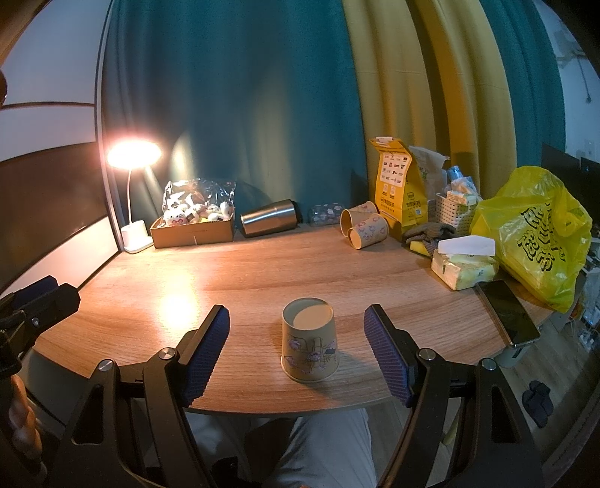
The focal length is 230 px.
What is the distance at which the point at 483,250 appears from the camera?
1.042 feet

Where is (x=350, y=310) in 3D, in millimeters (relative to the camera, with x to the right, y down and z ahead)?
(86, 100, 343)

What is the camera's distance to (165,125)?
54.7cm

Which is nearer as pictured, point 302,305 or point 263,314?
point 302,305

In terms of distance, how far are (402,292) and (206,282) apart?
0.374m

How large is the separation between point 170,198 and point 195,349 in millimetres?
656

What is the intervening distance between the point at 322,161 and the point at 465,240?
0.470m

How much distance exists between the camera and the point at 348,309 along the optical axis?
13.60 inches

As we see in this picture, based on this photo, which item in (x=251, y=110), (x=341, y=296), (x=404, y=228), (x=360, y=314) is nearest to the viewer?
(x=360, y=314)

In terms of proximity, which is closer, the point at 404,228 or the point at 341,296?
the point at 341,296

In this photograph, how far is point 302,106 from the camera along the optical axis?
59.0cm

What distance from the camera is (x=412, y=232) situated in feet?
1.639

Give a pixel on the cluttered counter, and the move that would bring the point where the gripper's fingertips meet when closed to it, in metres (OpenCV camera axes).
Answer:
[263,270], offset (-0.068, 0.015, 0.345)

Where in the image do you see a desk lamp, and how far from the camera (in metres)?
(133, 158), 0.521 metres

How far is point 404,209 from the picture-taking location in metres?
0.514

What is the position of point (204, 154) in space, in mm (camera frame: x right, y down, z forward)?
(-274, -276, 619)

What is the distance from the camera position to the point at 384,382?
0.217 metres

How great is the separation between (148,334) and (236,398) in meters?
0.191

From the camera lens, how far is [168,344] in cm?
28.1
